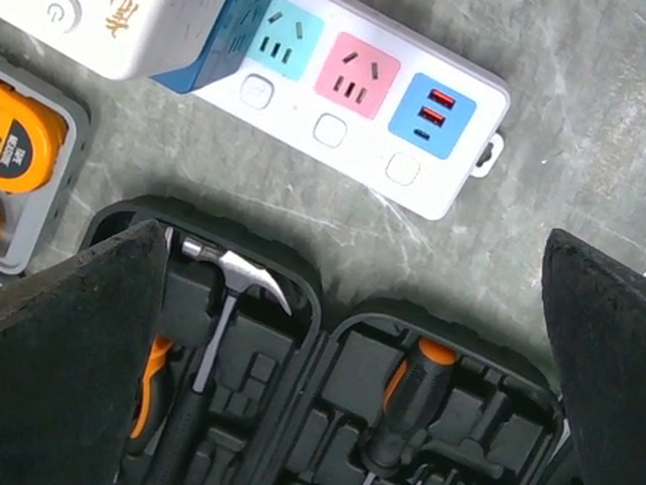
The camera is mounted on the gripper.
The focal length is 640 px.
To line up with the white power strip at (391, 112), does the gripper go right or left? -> right
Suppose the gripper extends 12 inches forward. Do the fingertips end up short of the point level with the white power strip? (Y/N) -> N
